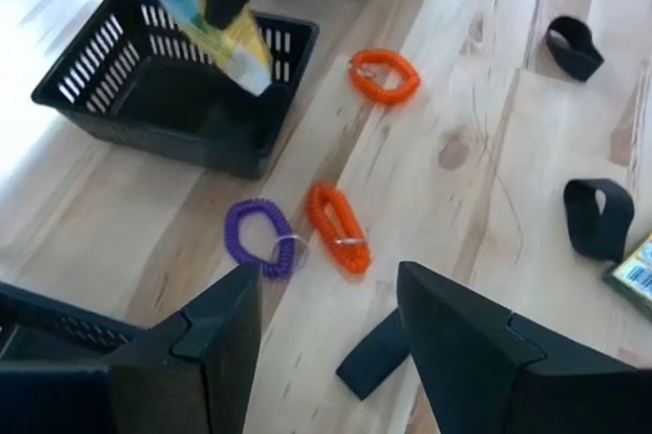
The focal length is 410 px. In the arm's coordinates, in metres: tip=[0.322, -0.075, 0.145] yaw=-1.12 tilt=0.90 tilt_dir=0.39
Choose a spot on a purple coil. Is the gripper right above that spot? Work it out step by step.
Purple coil: pixel (275, 270)
Spot straight below the gripper: (292, 372)
Error right in the image ≈ -0.010 m
Error up in the image ≈ 0.055 m
Image right, in the arm's axes = (cos(yaw), sin(yaw)) = (cos(-1.12), sin(-1.12)) = (0.436, -0.900)
Image up, in the arm's axes = (-sin(yaw), cos(yaw)) = (0.900, 0.436)
Move = error right × image right + error up × image up = -0.010 × (0.436, -0.900) + 0.055 × (0.900, 0.436) = (0.045, 0.033) m
Target = tip + move = (0.322, -0.075) + (0.045, 0.033) = (0.367, -0.042) m
Distance to move = √(0.045² + 0.033²) = 0.056 m
Lined up (within 0.02 m)? 0.056 ≥ 0.02, so no
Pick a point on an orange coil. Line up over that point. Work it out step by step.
Orange coil: pixel (347, 245)
Spot straight below the gripper: (292, 372)
Error right in the image ≈ 0.032 m
Error up in the image ≈ 0.068 m
Image right, in the arm's axes = (cos(yaw), sin(yaw)) = (cos(-1.12), sin(-1.12)) = (0.436, -0.900)
Image up, in the arm's axes = (-sin(yaw), cos(yaw)) = (0.900, 0.436)
Move = error right × image right + error up × image up = 0.032 × (0.436, -0.900) + 0.068 × (0.900, 0.436) = (0.075, 0.001) m
Target = tip + move = (0.322, -0.075) + (0.075, 0.001) = (0.397, -0.074) m
Distance to move = √(0.075² + 0.001²) = 0.075 m
Already lined up (within 0.02 m)? 0.075 ≥ 0.02, so no
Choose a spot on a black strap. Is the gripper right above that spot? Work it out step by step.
Black strap: pixel (576, 53)
Spot straight below the gripper: (292, 372)
Error right in the image ≈ 0.211 m
Error up in the image ≈ 0.218 m
Image right, in the arm's axes = (cos(yaw), sin(yaw)) = (cos(-1.12), sin(-1.12)) = (0.436, -0.900)
Image up, in the arm's axes = (-sin(yaw), cos(yaw)) = (0.900, 0.436)
Move = error right × image right + error up × image up = 0.211 × (0.436, -0.900) + 0.218 × (0.900, 0.436) = (0.288, -0.095) m
Target = tip + move = (0.322, -0.075) + (0.288, -0.095) = (0.610, -0.170) m
Distance to move = √(0.288² + (-0.095)²) = 0.303 m
Lined up (within 0.02 m)? 0.303 ≥ 0.02, so no
